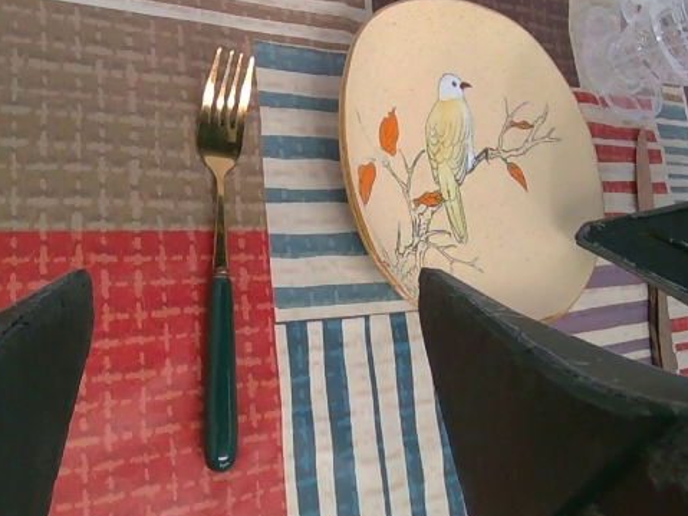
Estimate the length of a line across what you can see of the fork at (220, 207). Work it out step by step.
True size ≈ 19.5 cm
Edges: (209, 466), (227, 56)
Size in pixels = √((227 − 209)² + (466 − 56)²) = 410 px
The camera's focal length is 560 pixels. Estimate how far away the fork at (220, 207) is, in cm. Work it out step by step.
Distance from the camera = focal length × true size ÷ size in pixels = 560 × 19.5 ÷ 410 = 26.6 cm
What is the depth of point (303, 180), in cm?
29.4
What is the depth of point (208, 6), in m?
0.290
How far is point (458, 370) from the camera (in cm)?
12.0
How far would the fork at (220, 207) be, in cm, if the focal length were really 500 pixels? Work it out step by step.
Distance from the camera = focal length × true size ÷ size in pixels = 500 × 19.5 ÷ 410 = 23.8 cm
